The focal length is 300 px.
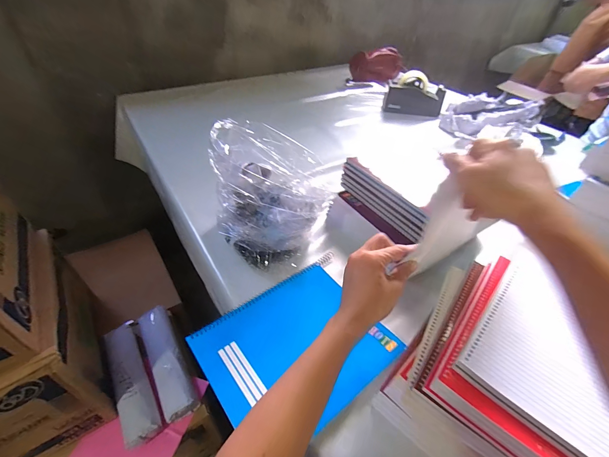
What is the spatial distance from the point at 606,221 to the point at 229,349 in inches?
30.31

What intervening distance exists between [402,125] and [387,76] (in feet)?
1.124

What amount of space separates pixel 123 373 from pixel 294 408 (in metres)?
0.627

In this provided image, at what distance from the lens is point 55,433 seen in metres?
0.597

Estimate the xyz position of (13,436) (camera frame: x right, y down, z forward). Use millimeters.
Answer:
(-542, 386, 535)

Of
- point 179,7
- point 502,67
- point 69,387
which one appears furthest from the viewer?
point 502,67

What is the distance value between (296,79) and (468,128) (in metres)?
0.646

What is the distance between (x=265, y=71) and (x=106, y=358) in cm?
127.7

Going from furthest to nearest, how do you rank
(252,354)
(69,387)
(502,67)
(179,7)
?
(502,67), (179,7), (69,387), (252,354)

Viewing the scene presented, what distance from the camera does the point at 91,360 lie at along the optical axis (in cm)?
65.3

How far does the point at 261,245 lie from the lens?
0.514 m

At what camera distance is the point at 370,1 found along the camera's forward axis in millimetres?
1412

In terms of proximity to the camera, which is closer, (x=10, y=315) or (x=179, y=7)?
(x=10, y=315)

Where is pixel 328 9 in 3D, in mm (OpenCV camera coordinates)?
(104, -960, 1333)

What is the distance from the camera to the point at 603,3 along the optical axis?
1.438 metres

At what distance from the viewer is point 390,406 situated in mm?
377

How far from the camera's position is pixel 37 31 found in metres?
0.876

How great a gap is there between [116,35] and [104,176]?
0.604m

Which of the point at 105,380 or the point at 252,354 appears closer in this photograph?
the point at 252,354

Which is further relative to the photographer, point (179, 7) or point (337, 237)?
point (179, 7)

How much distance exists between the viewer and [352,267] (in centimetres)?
34.8

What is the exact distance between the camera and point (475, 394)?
1.047 ft

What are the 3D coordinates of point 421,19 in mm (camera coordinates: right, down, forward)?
(618, -1111, 1638)
